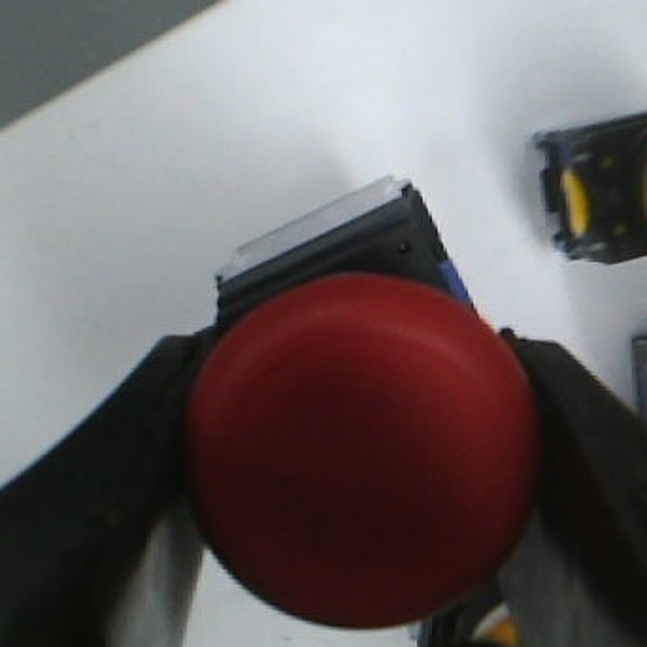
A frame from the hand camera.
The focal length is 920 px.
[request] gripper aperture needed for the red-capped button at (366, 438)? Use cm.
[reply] 3.8 cm
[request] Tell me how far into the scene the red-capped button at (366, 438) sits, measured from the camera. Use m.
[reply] 0.098 m
